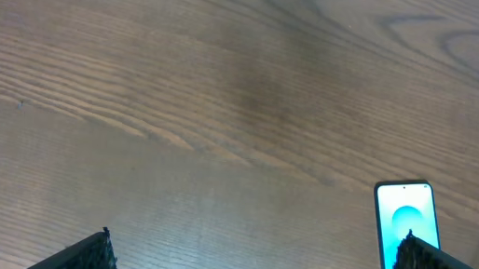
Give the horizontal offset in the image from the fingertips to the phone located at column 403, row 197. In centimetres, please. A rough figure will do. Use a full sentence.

Seen from the wrist camera, the phone located at column 403, row 197 is offset from the fingertips by 18 cm to the right.

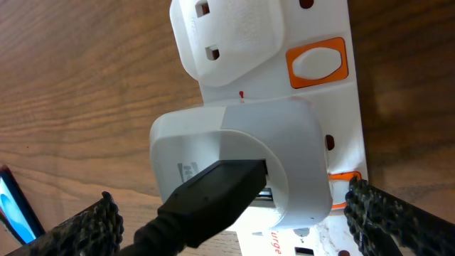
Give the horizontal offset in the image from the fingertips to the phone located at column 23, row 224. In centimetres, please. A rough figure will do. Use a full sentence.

Seen from the wrist camera, the phone located at column 23, row 224 is offset from the fingertips by 28 cm to the left.

